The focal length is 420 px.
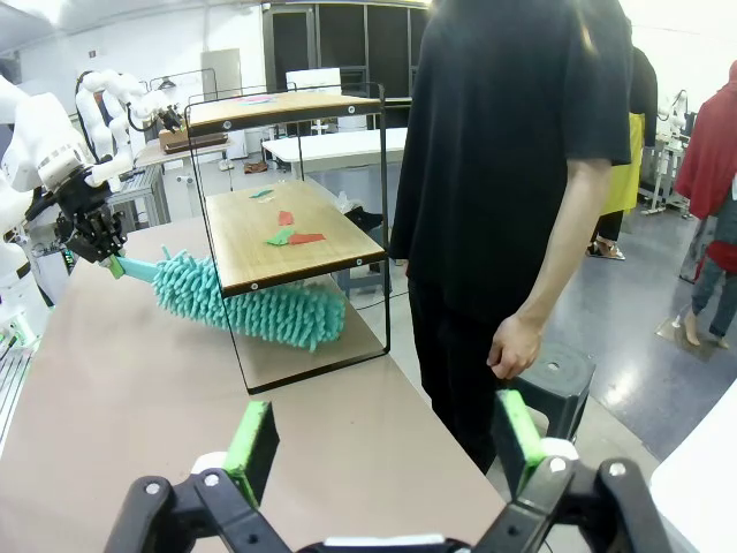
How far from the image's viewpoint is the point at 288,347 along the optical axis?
60.9 cm

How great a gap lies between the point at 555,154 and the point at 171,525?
58.8 cm

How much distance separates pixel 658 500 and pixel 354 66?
835.9cm

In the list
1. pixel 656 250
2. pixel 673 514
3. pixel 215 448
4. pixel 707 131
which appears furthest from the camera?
pixel 656 250

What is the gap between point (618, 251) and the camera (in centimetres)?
271.4

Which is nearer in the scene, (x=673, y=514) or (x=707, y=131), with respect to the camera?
(x=673, y=514)

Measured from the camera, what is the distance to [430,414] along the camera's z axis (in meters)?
0.484

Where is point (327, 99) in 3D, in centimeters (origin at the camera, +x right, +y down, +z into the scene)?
(-4.7, -20.8, 42.5)

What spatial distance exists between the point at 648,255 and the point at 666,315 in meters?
0.904

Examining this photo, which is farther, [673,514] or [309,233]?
[309,233]

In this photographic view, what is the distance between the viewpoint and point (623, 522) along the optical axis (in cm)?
6.8

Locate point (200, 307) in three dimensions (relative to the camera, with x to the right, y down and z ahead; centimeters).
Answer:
(-24.2, 2.8, 56.3)

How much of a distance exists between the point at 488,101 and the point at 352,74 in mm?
7890

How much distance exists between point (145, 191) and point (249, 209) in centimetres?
187.5

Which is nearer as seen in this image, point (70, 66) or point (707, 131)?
point (707, 131)

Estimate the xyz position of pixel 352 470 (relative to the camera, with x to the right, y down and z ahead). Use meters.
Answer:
(-0.018, 0.196, 0.415)

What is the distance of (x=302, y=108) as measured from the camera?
1.244 ft

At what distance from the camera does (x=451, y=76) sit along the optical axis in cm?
59.3

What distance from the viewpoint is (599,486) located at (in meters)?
0.083

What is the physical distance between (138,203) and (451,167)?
116.43 inches

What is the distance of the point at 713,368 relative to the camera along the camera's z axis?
1552mm

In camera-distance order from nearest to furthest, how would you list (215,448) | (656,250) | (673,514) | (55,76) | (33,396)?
1. (673,514)
2. (215,448)
3. (33,396)
4. (656,250)
5. (55,76)

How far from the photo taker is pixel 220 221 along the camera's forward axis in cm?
63.1
